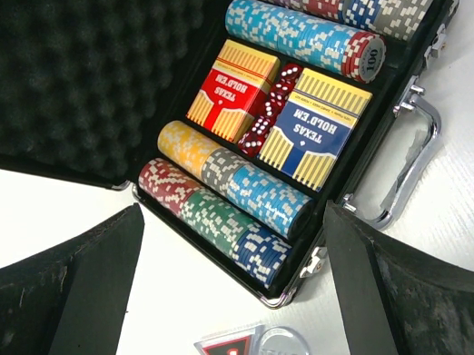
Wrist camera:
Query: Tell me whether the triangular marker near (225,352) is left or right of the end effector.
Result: Hmm, left.
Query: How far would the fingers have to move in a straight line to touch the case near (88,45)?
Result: Roughly 23.0 cm.
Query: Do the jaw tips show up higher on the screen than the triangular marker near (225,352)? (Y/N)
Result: Y.
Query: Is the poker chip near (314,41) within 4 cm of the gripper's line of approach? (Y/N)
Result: N
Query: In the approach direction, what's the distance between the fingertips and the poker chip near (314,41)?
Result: Approx. 19.4 cm.
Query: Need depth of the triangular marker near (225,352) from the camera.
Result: 32.7 cm.
